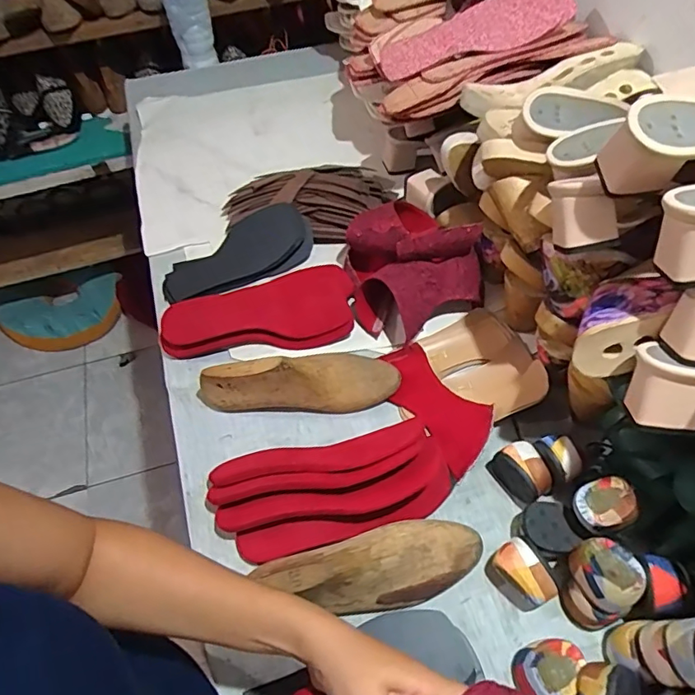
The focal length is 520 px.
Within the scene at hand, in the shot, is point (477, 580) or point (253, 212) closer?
point (477, 580)

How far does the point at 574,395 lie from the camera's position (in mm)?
592

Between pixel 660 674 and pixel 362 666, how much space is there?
29.6 cm

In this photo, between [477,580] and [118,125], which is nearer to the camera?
[477,580]

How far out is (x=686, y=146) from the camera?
39.9cm

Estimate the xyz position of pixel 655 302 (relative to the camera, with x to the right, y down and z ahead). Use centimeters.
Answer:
(26.6, -3.9, 45.3)

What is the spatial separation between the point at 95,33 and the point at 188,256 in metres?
0.730

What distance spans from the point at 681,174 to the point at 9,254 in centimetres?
189.5

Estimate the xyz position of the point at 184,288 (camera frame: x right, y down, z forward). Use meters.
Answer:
(-0.241, -0.087, 0.775)

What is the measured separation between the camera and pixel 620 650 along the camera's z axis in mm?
480

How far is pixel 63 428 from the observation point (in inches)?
60.87

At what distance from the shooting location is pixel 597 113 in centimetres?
55.5

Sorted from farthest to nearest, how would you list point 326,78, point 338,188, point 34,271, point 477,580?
point 34,271
point 326,78
point 338,188
point 477,580

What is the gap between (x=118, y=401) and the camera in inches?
62.09

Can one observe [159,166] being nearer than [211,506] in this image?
No

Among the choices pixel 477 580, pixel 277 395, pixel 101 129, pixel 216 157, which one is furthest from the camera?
pixel 101 129

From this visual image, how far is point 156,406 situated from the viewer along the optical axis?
158.1 centimetres

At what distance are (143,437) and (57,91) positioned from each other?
0.928 meters

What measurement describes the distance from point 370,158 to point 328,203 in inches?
7.33

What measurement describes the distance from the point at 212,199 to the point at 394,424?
0.496 metres

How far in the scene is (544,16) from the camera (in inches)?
27.62

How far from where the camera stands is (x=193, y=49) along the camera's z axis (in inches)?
45.71

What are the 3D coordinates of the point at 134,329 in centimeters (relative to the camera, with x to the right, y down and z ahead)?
(-70.8, -5.9, 174.4)
